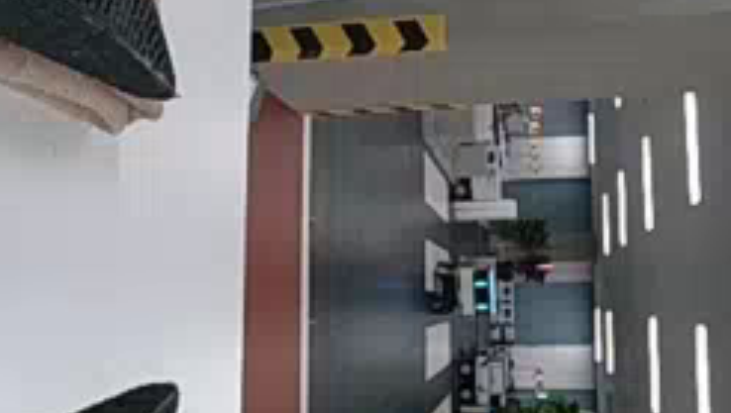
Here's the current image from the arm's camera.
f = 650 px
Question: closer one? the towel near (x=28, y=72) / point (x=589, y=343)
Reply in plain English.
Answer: Measured from the camera, the closer of the towel near (x=28, y=72) and point (x=589, y=343) is the towel near (x=28, y=72).

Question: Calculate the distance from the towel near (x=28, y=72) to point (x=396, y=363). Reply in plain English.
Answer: A string stretched from the towel near (x=28, y=72) to point (x=396, y=363) would measure 16.7 feet.

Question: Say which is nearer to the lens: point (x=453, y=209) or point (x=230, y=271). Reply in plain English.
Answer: When point (x=453, y=209) and point (x=230, y=271) are compared by distance to the camera, the closer is point (x=230, y=271).

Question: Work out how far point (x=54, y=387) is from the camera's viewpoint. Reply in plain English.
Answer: In camera coordinates, point (x=54, y=387) has a depth of 1.2 feet.

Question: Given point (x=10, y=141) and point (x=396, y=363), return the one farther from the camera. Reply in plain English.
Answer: Between point (x=10, y=141) and point (x=396, y=363), the one lying at greater depth is point (x=396, y=363).

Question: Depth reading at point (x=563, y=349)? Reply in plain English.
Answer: Point (x=563, y=349) appears at a camera distance of 39.0 feet.

